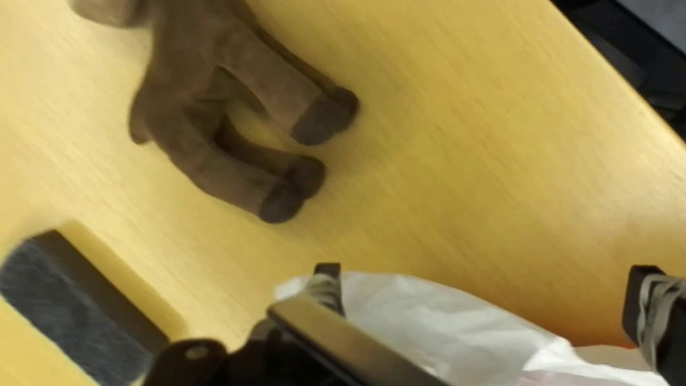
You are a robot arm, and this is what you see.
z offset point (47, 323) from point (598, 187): 3 inches
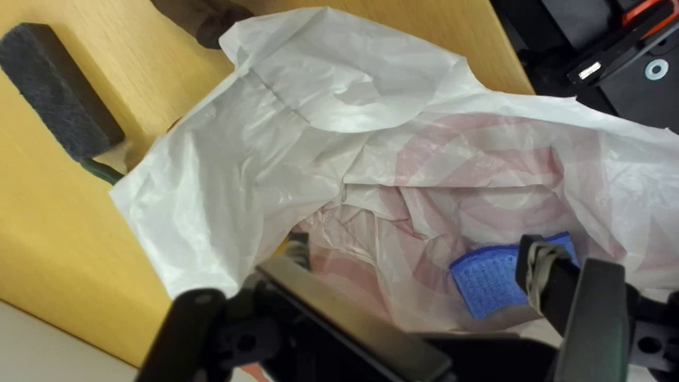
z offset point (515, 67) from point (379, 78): 5 inches
